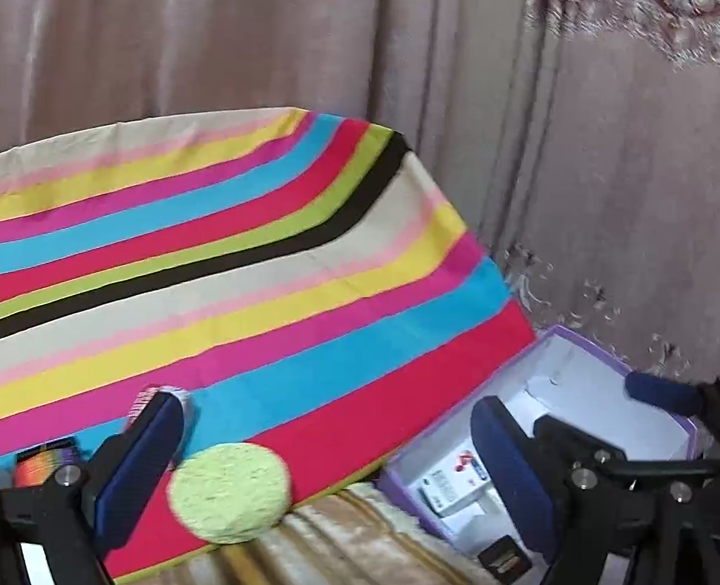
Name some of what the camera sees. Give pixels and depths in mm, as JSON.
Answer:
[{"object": "purple storage box", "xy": [588, 390], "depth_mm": 410}, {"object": "striped tablecloth", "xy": [134, 287], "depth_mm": 394}]

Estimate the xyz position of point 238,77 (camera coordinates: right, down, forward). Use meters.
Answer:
(-0.208, -0.382, 0.583)

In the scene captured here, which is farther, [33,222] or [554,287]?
[554,287]

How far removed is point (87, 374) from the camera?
27.8 centimetres

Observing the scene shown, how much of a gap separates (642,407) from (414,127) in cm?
61.3

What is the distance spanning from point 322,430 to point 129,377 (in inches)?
6.92

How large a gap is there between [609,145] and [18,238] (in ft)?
4.011

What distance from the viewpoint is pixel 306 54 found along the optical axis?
0.604m

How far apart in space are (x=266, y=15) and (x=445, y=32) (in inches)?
12.86

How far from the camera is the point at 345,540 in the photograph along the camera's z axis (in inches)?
6.89

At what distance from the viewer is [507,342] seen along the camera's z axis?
40.2 cm

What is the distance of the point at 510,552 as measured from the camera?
22.6 centimetres

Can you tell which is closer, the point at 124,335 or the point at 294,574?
the point at 294,574

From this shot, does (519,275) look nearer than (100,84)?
No

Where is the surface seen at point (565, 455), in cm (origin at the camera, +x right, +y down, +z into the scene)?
(8.8, 6.8, 13.6)

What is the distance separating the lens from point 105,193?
49.4 cm

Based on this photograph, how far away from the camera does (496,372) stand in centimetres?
35.0

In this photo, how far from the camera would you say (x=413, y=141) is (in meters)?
0.714
